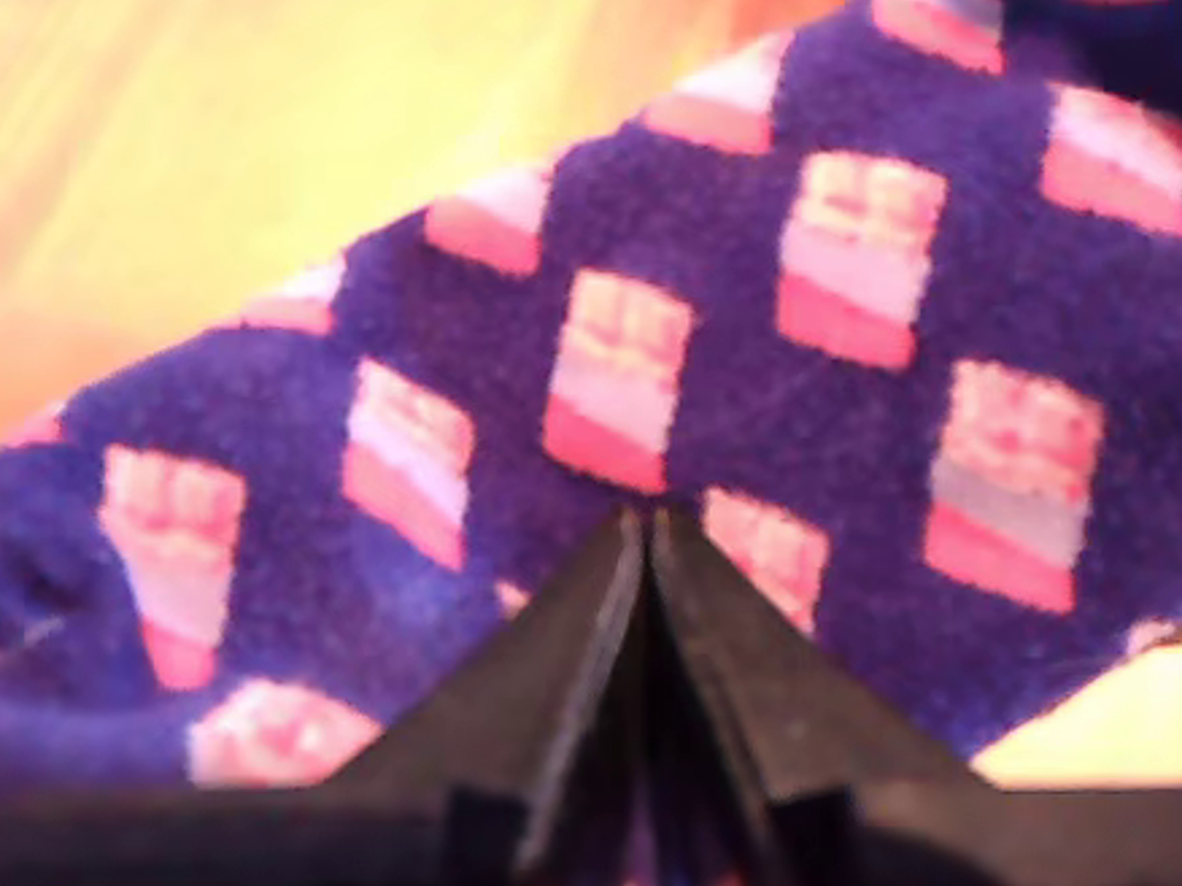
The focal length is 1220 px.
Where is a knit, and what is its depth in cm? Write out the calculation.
Position in the image: (856, 293)
Edge pixels: (611, 134), (1006, 730)
Span in pixels = √((1006 − 611)² + (730 − 134)²) = 715 px
Actual span ≈ 7.5 cm
Depth = focal length × actual span / span in pixels = 1220 × 7.5 / 715 = 12.8 cm
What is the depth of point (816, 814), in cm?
6.4
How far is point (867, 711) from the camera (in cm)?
8.8
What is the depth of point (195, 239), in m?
0.157
